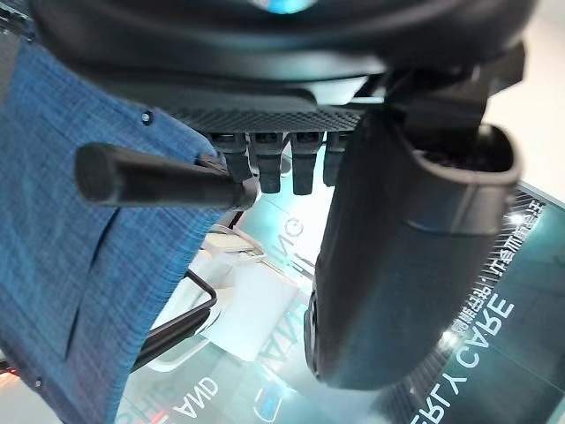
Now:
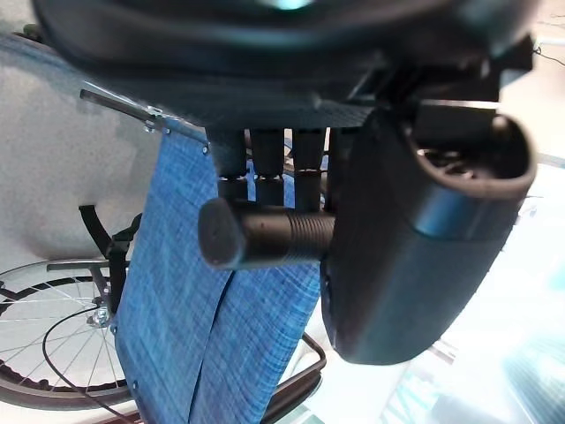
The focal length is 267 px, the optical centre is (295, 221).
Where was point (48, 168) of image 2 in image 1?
out of view
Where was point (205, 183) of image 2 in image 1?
[80, 112]
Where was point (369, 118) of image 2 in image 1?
on the gripper
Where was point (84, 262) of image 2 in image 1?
out of view
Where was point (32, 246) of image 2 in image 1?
out of view
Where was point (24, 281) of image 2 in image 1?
out of view
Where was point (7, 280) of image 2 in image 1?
out of view
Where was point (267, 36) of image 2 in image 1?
on the gripper
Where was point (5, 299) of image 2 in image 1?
out of view
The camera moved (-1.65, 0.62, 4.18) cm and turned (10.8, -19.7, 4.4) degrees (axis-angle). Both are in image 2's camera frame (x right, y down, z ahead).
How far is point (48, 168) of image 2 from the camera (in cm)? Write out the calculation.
Match in image 1: out of view, so can't triangulate
Estimated depth ≈ 62.5 cm
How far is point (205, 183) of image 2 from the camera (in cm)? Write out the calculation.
Match in image 1: (80, 112)
Lens distortion: small
Without the rotation = (80, 112) rotated by (-10.8, 19.7, -4.4) degrees = (204, 191)
Parallax in y = 191 - 183 = 8 px, too small to triangulate
Estimated depth ≈ 37.7 cm
